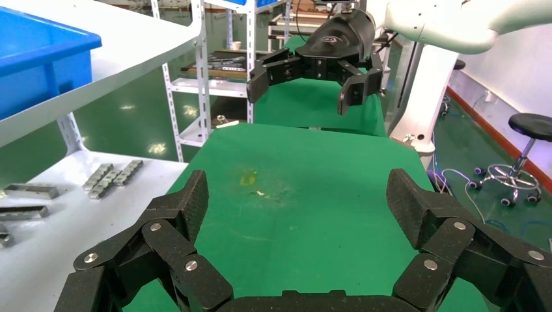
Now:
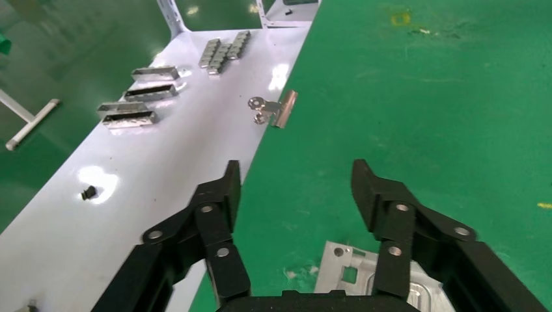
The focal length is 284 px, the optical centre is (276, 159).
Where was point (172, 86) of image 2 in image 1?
[44, 207]
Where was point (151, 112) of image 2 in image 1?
[7, 235]
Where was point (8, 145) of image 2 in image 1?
out of view
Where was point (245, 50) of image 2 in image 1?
[132, 178]
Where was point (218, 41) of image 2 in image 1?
[110, 166]
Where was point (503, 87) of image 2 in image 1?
[294, 249]
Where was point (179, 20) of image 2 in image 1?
[78, 140]
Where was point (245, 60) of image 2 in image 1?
[129, 187]
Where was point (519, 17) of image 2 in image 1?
[322, 192]
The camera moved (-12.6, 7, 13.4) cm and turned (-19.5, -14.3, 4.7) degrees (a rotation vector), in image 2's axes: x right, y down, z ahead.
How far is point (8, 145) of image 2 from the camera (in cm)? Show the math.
Match in image 1: out of view, so can't triangulate
Depth by eye ~ 197.1 cm
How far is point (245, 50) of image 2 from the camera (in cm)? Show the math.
Match in image 1: (132, 178)
Lens distortion: small
With the camera's turn undone = (132, 178) rotated by (19.5, 14.3, -4.7) degrees = (208, 90)
Shift in y = 90 - 50 = 40 px
Pixels from centre = 90 - 159 = -69 px
Depth = (focal length * move down - pixels from centre * move ahead) / shift = (284 * 7 - (-69) * 13.4) / 40 = (1988 - (-924.6)) / 40 = 2912.6 / 40 = 72.8 cm
